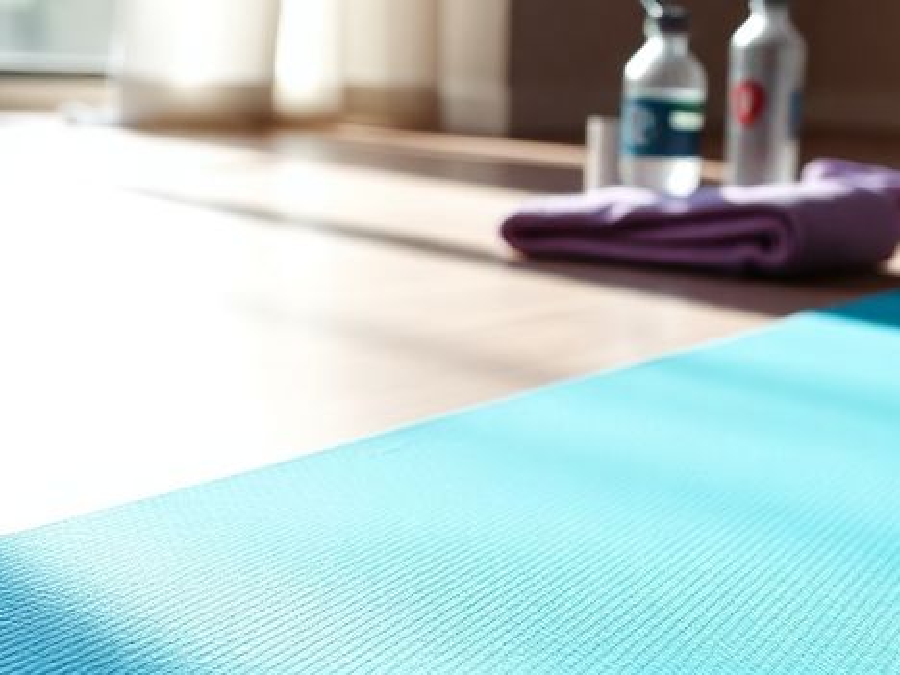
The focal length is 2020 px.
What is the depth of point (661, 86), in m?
2.375
